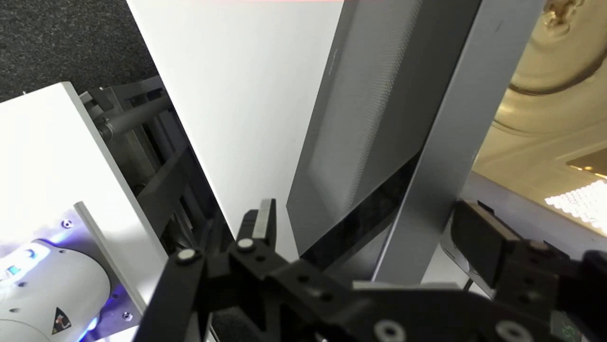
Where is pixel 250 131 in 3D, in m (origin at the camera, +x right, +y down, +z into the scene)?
(-0.057, -0.046, 0.389)

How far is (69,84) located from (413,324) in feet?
1.940

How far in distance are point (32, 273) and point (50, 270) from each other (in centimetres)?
2.2

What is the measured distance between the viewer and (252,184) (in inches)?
16.17

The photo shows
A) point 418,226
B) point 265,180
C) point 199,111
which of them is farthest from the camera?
point 265,180

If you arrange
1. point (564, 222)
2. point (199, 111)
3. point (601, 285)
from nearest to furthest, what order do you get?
point (601, 285)
point (564, 222)
point (199, 111)

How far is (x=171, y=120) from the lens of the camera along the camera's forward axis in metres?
1.164

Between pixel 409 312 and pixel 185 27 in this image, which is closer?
pixel 409 312

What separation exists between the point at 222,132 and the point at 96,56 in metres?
1.059

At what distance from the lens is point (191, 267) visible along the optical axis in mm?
103

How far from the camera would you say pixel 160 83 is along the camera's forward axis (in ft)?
3.752

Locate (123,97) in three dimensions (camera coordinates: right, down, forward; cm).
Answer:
(-50.5, -21.2, 93.8)

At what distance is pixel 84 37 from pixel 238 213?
3.639 feet

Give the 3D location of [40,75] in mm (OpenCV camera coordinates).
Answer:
(-914, -337, 1152)

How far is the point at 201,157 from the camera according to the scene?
39.3cm

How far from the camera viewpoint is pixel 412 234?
154 mm

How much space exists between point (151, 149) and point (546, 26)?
102.9cm

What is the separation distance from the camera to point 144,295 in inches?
23.88

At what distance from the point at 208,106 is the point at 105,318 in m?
0.480

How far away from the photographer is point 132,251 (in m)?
0.576

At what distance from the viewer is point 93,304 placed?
53.5 centimetres

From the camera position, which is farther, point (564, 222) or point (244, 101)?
point (244, 101)

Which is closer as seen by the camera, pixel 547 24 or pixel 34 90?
pixel 547 24
